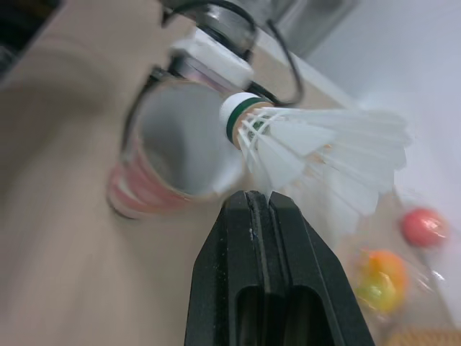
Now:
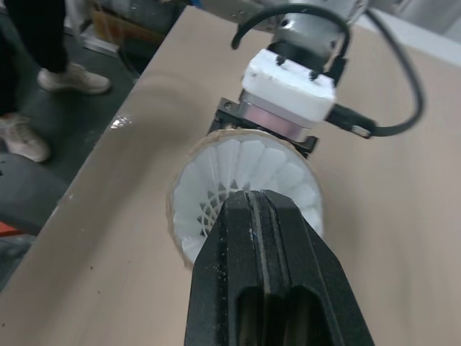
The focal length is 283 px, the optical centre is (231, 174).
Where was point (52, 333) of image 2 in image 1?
out of view
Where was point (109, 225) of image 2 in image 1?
[10, 184]
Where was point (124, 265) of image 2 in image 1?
[32, 223]
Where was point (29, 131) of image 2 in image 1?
out of view
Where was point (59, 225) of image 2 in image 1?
out of view
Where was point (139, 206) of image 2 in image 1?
[46, 166]
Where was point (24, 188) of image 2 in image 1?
out of view
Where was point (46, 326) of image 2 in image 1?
out of view
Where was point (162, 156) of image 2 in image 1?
[69, 119]
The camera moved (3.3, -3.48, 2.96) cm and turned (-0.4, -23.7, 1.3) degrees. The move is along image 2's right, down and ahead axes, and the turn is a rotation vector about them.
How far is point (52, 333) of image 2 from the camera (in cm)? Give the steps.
In image 1: out of view, so can't triangulate
Estimated depth ~ 18.8 cm
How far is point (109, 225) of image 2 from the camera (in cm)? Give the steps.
In image 1: (10, 184)
Lens distortion: small
Without the rotation = (10, 184) rotated by (0.4, 23.7, -1.3) degrees = (159, 183)
Shift in x = 159 - 109 = 50 px
Pixels from centre = 159 - 231 = -72 px
Depth = (focal length * move right - pixels from centre * move ahead) / shift = (283 * 3.3 - (-72) * 2.96) / 50 = (933.9 - (-213.12)) / 50 = 1147.02 / 50 = 22.9 cm
